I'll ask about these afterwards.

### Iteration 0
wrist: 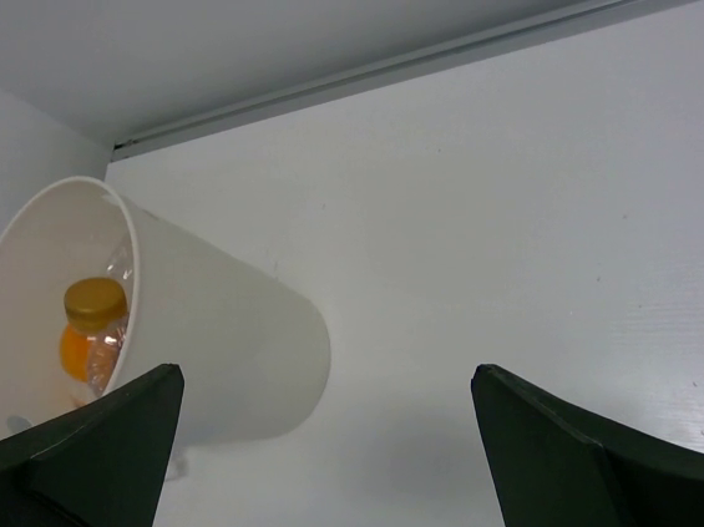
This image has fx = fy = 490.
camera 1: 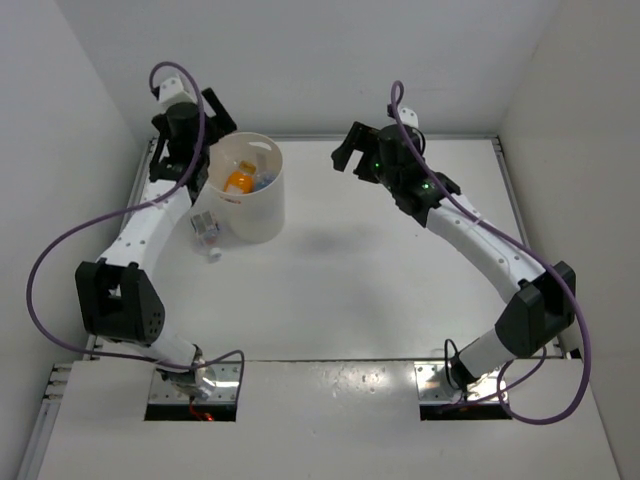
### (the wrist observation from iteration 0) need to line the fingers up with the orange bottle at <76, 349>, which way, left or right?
left

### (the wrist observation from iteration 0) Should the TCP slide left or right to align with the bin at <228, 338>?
left


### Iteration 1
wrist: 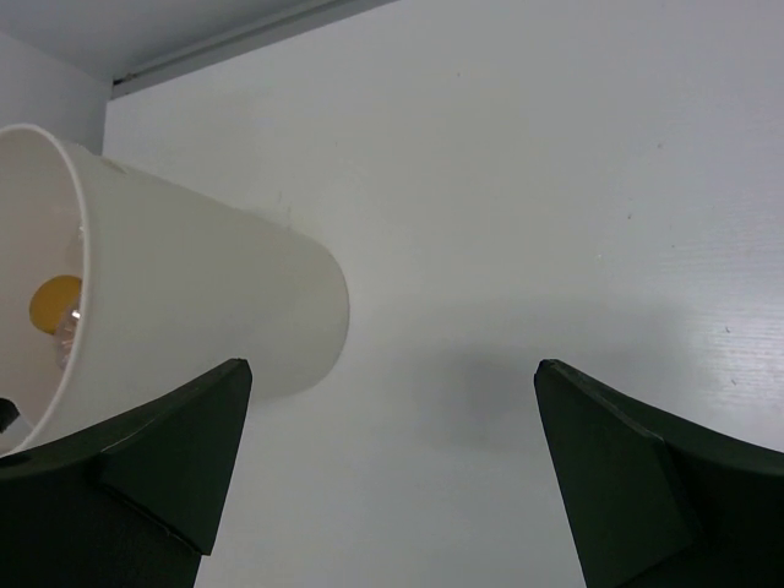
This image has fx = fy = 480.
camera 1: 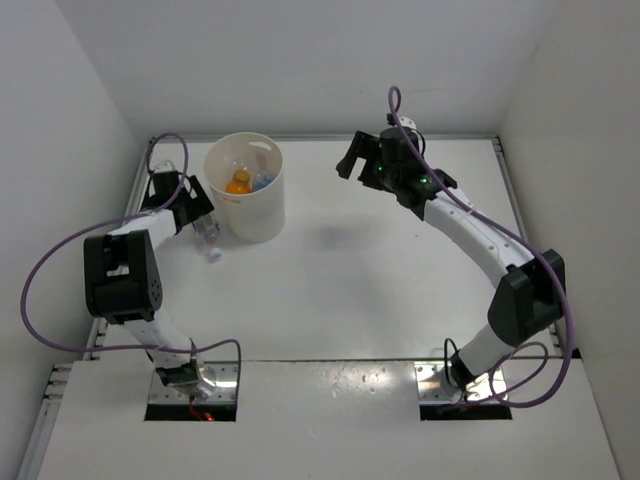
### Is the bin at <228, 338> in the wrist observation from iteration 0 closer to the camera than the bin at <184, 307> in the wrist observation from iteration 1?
no

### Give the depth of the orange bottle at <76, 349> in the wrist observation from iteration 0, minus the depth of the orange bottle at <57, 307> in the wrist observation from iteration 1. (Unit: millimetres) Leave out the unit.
46

